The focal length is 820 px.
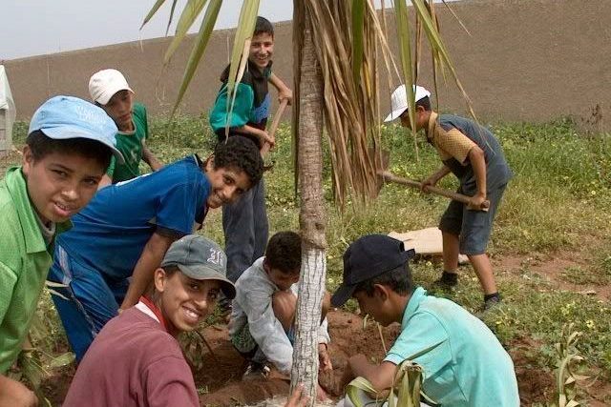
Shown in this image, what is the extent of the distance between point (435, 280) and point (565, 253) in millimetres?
1296

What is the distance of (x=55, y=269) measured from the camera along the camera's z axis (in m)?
3.57

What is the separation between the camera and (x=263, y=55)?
197 inches

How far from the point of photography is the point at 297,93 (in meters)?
3.17

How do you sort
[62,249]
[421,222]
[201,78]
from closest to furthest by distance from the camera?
[62,249], [421,222], [201,78]

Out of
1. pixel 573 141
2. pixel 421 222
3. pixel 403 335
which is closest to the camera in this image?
pixel 403 335

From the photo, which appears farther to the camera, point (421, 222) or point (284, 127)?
point (284, 127)

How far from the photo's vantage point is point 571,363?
3.87 m

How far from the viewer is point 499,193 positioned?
5359mm

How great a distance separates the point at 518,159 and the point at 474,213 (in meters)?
3.06

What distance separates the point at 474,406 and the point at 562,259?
373cm

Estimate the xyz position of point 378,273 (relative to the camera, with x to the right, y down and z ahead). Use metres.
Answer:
(0.25, 0.24, 2.78)

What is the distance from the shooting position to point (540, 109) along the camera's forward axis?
986 cm

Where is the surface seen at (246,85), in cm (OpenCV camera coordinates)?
(-35, -70, 482)

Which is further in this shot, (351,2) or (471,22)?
(471,22)

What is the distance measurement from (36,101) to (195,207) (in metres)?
13.9

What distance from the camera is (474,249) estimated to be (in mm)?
5191

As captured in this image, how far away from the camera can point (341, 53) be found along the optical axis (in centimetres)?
293

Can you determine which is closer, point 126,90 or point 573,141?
point 126,90

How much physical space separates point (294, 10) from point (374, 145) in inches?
23.9

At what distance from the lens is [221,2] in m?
2.70

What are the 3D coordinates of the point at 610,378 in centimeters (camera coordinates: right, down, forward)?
(149, 86, 400)

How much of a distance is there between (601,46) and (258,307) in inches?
279
